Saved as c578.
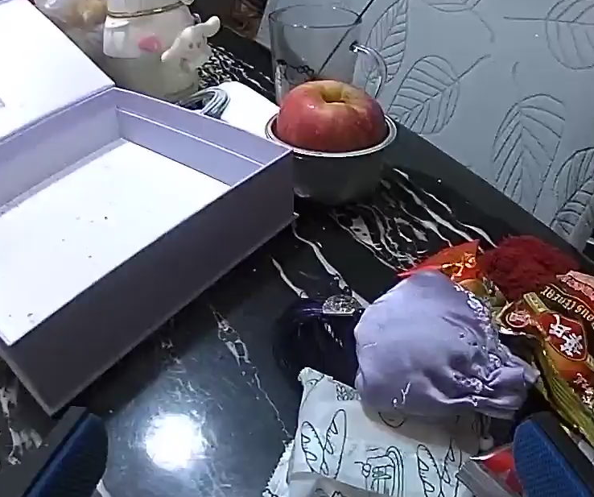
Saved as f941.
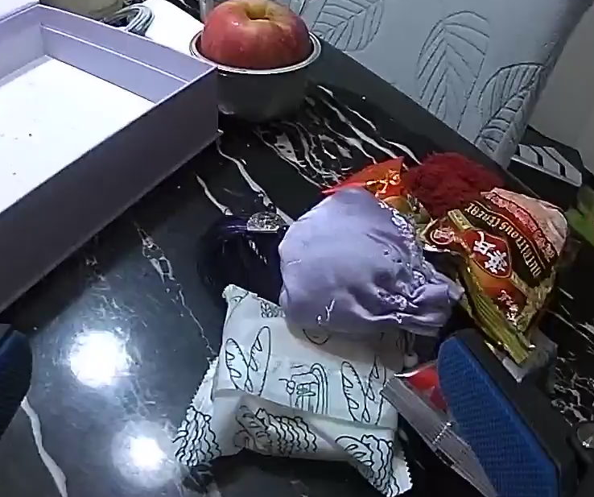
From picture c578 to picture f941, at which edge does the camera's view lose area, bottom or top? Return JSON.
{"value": "top"}
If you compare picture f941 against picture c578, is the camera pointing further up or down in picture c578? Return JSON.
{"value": "up"}
